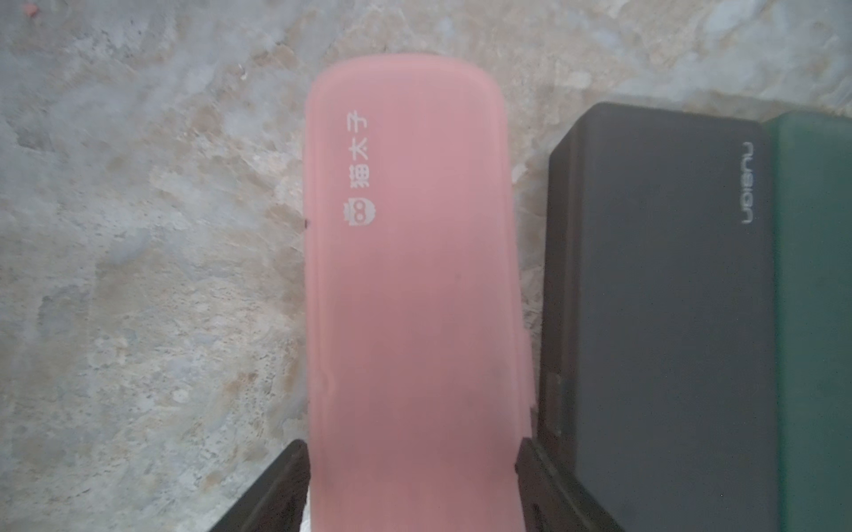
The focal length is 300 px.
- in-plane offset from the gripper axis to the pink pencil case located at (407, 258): left by 0.3 centimeters, then up by 4.8 centimeters
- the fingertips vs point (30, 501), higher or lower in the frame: higher
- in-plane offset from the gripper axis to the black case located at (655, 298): right by 7.9 centimeters, then up by 3.9 centimeters
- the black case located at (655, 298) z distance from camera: 9.9 centimeters
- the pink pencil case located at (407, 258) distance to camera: 10.3 centimeters
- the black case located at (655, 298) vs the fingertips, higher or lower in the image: higher
